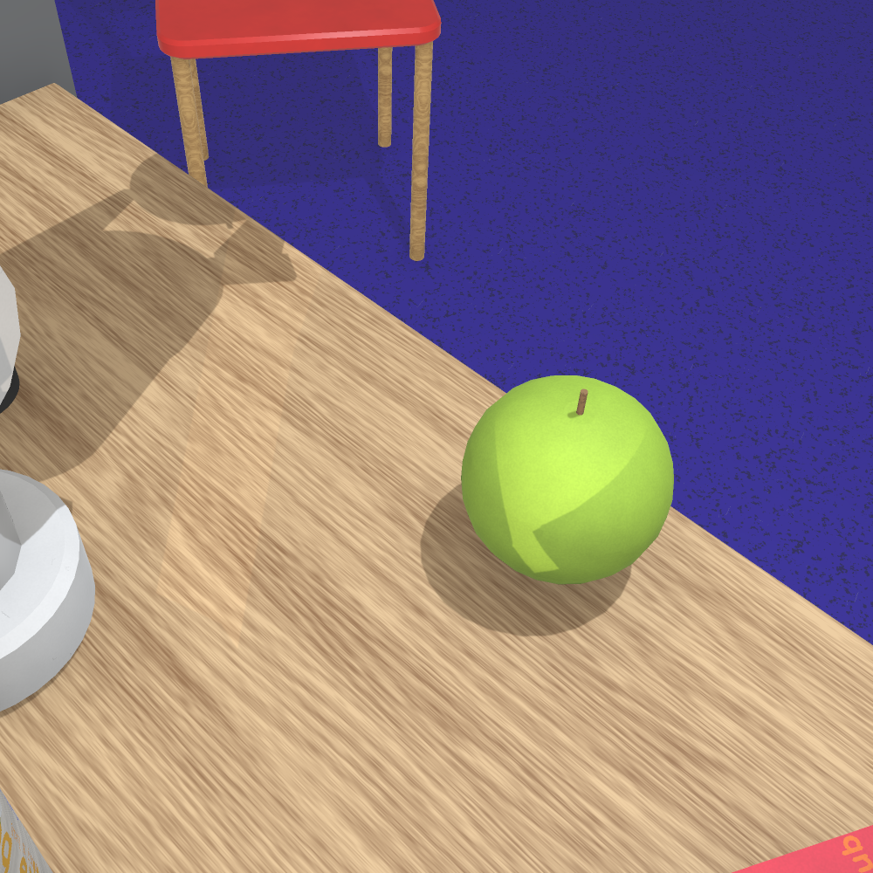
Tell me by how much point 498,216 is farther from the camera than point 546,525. 174.5 cm
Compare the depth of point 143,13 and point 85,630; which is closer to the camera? Point 85,630
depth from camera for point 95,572 39.4 cm
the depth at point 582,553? 35.8 cm
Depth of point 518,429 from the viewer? 36.1 cm
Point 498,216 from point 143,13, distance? 113.1 cm
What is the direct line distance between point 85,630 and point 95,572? 2.8 cm
